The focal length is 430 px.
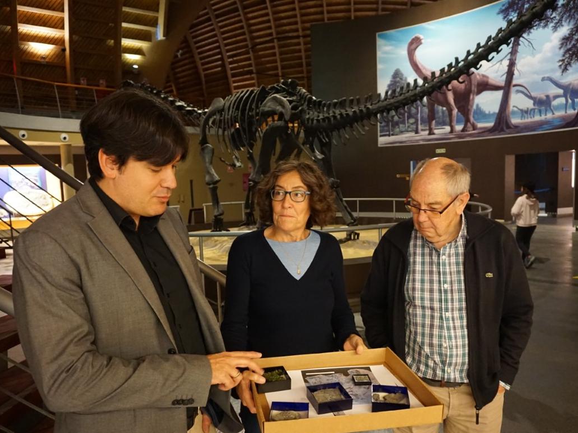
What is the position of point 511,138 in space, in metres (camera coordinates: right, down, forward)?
(6.61, -2.33, 12.67)

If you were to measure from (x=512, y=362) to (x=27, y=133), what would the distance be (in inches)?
501

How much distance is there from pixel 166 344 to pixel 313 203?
0.91m

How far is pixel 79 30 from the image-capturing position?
16.1 metres

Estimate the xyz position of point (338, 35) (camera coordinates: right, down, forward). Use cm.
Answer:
(169, -619, 1455)

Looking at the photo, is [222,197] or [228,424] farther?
[222,197]

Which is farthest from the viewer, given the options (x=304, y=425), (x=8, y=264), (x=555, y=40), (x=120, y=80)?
(x=120, y=80)

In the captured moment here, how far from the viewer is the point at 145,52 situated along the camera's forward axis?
712 inches

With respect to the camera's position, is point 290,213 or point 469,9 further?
point 469,9

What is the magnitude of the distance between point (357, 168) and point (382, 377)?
14.4 meters

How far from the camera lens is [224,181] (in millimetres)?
16535

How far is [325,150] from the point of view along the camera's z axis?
669cm

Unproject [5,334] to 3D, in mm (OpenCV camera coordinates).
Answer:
(-1736, 725, 2593)

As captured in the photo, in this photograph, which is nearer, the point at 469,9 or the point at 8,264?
the point at 8,264

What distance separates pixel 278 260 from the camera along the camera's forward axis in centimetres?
176

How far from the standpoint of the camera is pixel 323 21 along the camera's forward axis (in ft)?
56.9

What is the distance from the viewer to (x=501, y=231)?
1767 mm

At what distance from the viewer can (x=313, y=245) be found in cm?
185

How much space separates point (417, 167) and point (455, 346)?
2.46ft

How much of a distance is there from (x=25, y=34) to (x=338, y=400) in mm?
18619

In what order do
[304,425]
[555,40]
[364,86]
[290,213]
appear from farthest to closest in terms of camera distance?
1. [364,86]
2. [555,40]
3. [290,213]
4. [304,425]

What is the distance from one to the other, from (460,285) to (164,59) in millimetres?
18534

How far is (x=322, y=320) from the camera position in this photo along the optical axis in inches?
70.4
